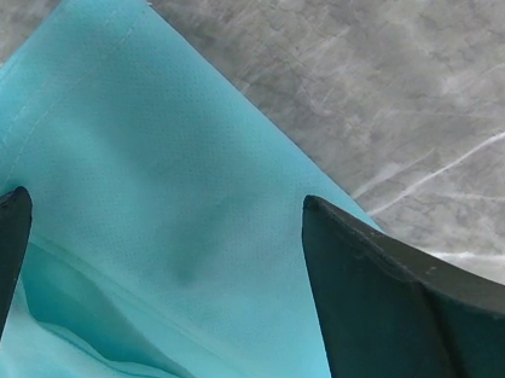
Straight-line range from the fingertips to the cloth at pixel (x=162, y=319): 2.4in.
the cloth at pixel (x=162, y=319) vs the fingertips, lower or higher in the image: Lower.
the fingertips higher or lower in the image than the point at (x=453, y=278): Higher.
